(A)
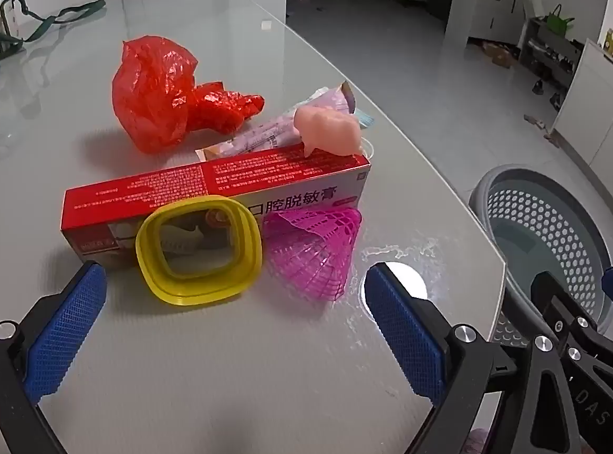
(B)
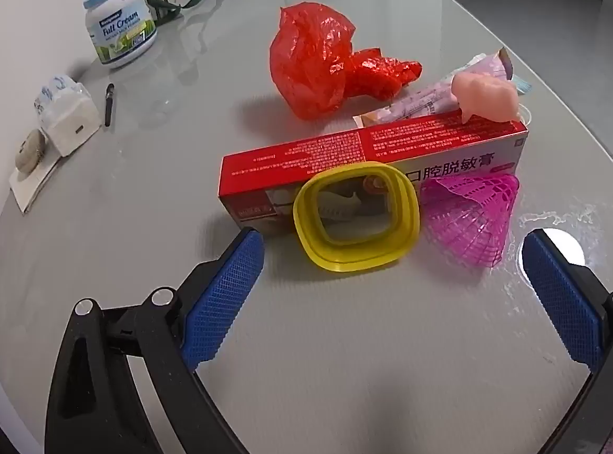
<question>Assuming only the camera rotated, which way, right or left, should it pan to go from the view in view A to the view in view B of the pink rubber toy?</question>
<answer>left</answer>
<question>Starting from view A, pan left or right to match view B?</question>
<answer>left</answer>
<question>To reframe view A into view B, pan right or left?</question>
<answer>left</answer>
